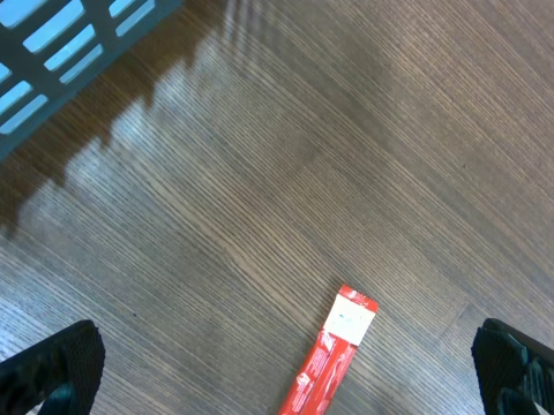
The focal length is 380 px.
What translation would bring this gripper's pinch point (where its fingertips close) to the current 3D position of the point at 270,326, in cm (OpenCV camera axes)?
(-0.7, 4.6, 15.5)

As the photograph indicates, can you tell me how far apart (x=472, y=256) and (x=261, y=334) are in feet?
0.555

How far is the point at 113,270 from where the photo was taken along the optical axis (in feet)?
0.769

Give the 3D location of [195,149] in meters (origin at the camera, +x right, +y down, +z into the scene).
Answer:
(-0.053, -0.038, 0.246)

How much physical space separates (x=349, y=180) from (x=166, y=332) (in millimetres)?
158

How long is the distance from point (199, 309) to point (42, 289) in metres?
0.093

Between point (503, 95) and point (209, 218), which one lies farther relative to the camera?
point (503, 95)

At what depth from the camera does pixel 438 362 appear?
27.1 centimetres

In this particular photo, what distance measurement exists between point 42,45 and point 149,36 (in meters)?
0.105

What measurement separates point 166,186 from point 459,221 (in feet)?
0.702

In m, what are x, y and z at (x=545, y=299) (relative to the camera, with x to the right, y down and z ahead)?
(0.215, 0.074, 0.290)

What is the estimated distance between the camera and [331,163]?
0.861ft

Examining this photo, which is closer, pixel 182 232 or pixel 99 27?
pixel 99 27

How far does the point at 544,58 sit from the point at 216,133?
0.905 feet

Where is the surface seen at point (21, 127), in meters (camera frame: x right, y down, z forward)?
(-0.131, -0.041, 0.195)

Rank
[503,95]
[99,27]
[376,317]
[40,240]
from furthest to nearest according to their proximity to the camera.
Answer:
[503,95] > [376,317] > [40,240] > [99,27]

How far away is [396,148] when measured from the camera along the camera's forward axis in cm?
27.2

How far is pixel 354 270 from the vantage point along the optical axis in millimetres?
262

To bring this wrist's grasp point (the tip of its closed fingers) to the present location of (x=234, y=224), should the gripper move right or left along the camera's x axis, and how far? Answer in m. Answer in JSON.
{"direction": "left", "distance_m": 0.030}

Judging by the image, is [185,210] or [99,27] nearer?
[99,27]

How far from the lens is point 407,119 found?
0.901ft

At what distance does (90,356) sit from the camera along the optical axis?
0.092 metres

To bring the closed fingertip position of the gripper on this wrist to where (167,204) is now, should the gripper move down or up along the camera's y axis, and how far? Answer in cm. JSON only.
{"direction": "up", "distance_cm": 3.6}

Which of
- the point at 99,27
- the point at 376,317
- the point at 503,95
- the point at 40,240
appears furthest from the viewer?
the point at 503,95

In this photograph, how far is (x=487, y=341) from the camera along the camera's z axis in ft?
0.289

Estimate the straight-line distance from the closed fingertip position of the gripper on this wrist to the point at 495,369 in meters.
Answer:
0.050

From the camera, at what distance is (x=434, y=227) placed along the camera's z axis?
0.275 m
